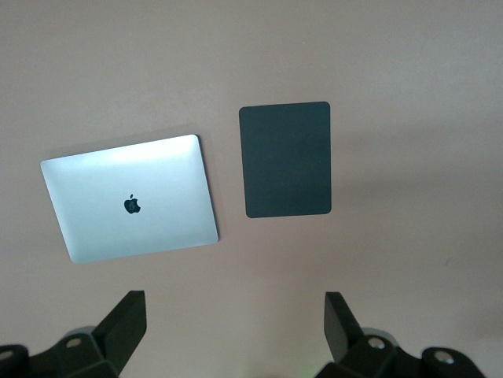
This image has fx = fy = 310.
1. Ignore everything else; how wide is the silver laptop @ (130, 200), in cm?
~21.1 centimetres.
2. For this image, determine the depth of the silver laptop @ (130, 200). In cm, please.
~58.1 centimetres.
